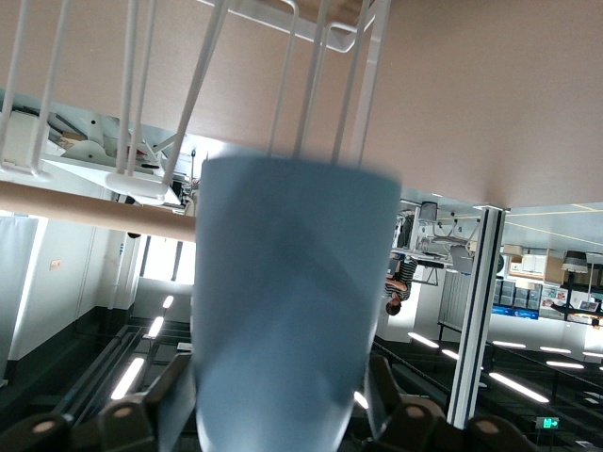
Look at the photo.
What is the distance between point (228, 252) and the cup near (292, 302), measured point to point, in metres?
0.024 m
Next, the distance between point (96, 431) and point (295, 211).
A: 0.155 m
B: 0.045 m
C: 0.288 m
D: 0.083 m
D: 0.083 m
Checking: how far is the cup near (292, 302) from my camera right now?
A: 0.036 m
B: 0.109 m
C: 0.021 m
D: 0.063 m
B: 0.109 m
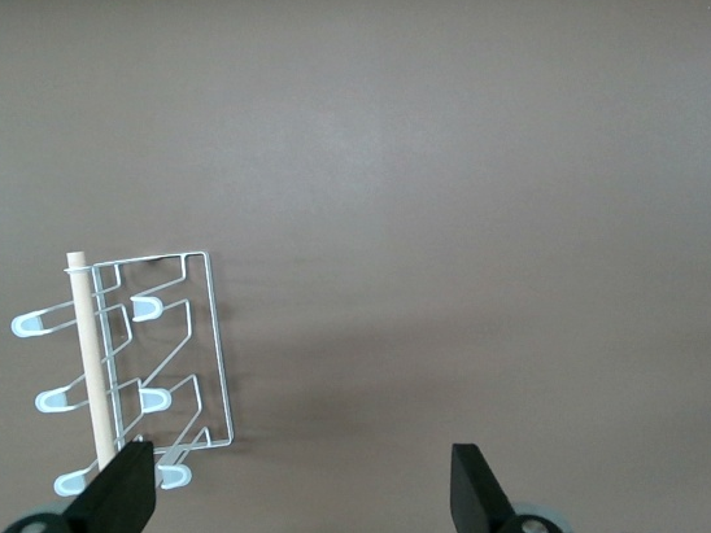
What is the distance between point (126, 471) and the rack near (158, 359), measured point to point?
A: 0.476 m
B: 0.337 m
A: 0.476 m
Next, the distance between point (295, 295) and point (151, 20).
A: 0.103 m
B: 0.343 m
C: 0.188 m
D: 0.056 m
B: 0.343 m
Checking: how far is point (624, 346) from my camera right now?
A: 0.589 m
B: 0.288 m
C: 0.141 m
A: 0.589 m
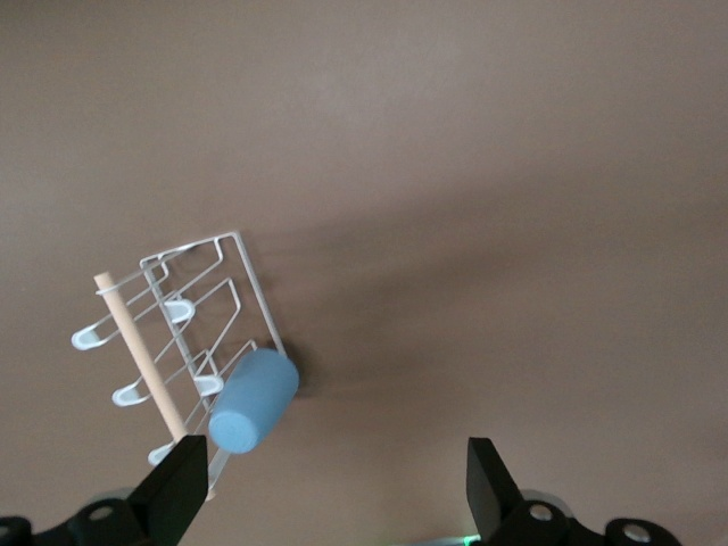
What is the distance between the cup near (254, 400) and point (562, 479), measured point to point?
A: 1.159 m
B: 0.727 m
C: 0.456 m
C: 0.456 m
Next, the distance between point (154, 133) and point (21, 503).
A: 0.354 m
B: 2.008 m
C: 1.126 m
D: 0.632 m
D: 0.632 m
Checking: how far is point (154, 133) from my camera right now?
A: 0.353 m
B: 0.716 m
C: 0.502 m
C: 0.502 m
